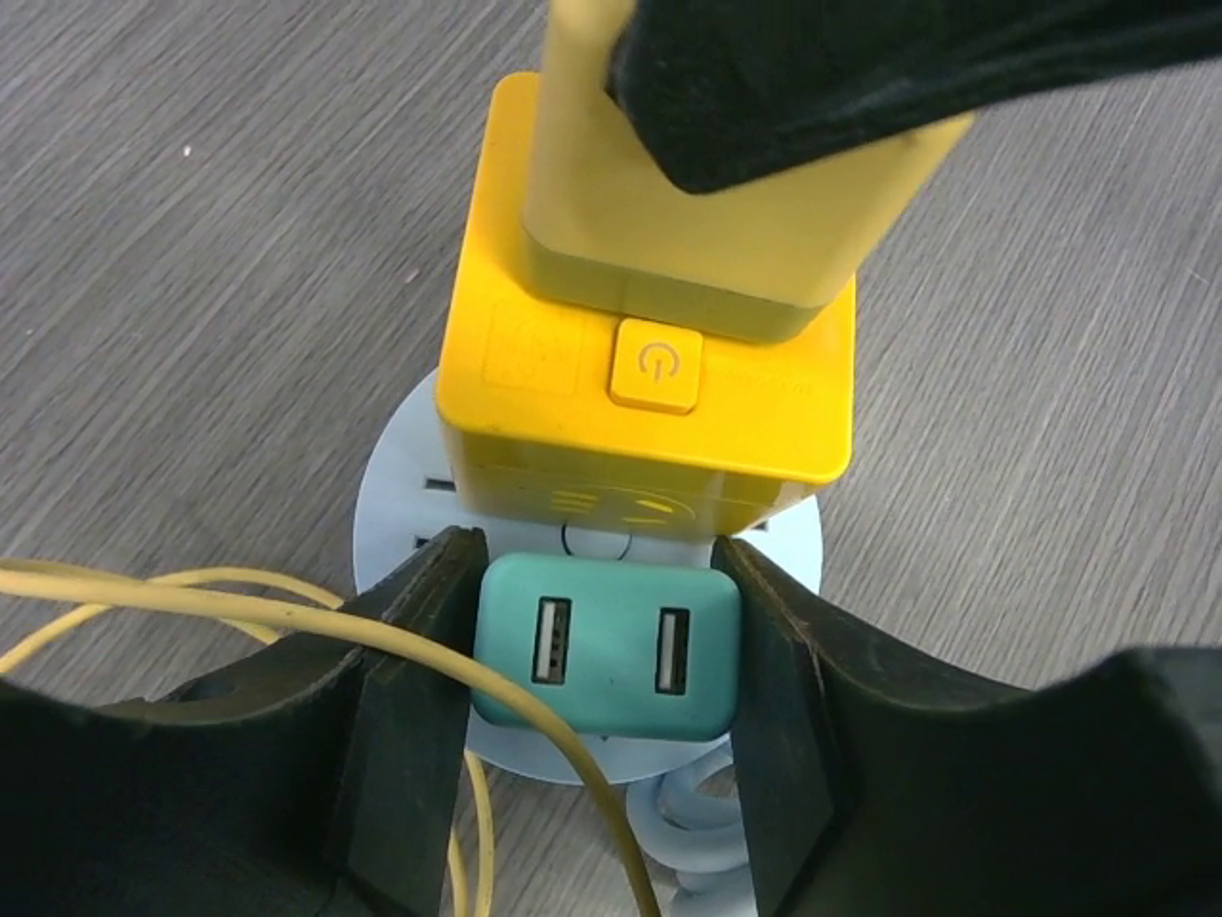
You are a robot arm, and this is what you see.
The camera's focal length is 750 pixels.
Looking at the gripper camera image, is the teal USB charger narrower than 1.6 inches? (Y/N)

Y.

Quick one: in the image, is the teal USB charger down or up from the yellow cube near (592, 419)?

Down.

